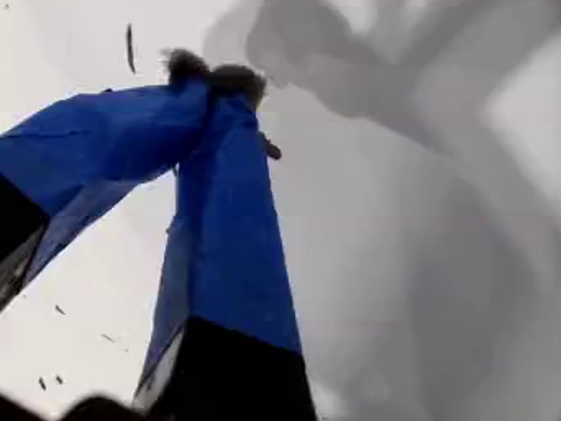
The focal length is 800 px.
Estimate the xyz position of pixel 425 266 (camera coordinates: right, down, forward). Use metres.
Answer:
(0.032, 0.012, 0.184)

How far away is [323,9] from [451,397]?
0.092 meters

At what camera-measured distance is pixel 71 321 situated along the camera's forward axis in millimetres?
263

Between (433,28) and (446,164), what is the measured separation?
0.094 feet

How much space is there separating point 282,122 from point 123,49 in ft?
0.182

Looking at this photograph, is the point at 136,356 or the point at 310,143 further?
the point at 136,356

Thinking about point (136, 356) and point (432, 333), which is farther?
point (136, 356)

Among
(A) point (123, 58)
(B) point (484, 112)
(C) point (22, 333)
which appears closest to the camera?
(B) point (484, 112)

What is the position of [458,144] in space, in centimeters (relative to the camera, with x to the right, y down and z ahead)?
(3.7, -1.4, 17.3)

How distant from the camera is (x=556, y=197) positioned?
165mm

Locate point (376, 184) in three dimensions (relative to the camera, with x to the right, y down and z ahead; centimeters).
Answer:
(2.2, -0.6, 18.6)

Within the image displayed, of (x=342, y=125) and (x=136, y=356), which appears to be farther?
(x=136, y=356)

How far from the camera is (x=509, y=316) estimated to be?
0.580 ft

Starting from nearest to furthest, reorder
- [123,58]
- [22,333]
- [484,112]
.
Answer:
[484,112] < [123,58] < [22,333]

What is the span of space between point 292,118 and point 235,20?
1.12 inches

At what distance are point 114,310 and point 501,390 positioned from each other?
4.70 inches

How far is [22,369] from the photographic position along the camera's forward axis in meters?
0.286

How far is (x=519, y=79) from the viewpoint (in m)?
0.163

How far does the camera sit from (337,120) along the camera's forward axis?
7.38 inches

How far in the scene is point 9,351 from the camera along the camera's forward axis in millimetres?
289

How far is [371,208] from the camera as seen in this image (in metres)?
0.189

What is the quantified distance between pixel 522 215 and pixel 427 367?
44mm

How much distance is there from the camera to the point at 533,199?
167 mm
